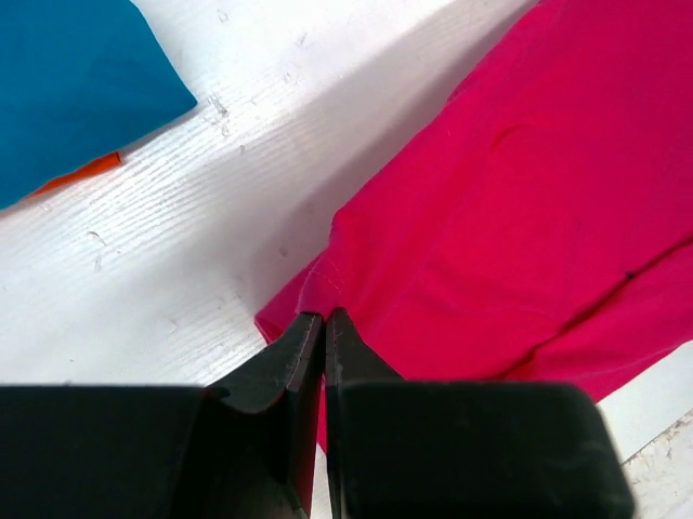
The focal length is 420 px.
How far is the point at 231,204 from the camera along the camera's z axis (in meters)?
0.240

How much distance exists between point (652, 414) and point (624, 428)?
0.031 metres

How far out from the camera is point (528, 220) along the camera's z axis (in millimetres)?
283

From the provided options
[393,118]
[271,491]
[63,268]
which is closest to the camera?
[271,491]

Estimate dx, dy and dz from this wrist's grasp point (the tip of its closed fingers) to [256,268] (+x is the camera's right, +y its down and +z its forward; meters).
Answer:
(-0.046, -0.015, 0.102)

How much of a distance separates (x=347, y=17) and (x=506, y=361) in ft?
0.805

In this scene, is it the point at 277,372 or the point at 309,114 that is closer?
the point at 277,372

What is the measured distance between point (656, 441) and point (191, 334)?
0.414 m

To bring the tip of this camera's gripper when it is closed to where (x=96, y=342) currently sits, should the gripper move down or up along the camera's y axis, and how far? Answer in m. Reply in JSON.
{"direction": "down", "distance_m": 0.026}

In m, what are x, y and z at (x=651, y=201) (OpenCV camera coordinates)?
(0.228, -0.048, 0.309)

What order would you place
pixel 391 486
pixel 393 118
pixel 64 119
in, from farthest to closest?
pixel 393 118 > pixel 64 119 > pixel 391 486

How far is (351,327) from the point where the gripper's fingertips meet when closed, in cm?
3.1

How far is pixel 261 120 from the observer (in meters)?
0.234

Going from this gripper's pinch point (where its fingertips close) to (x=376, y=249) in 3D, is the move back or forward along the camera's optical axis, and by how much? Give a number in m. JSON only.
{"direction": "forward", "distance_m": 0.071}

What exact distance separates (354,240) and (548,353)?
0.616 feet

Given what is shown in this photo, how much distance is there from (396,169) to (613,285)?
0.212m

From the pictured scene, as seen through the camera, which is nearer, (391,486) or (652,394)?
(391,486)

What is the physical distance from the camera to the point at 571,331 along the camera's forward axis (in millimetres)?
308

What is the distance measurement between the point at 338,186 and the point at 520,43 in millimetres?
136

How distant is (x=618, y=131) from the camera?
0.288 metres

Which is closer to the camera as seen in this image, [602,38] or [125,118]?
[125,118]

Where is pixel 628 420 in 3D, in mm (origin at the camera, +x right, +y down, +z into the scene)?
(249, 134, 364)

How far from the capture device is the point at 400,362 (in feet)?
0.893

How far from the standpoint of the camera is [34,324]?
225 millimetres

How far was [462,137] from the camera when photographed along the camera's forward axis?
24.3 cm

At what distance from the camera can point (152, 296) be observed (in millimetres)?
239

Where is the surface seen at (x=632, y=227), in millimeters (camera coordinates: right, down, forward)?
(215, -29, 311)
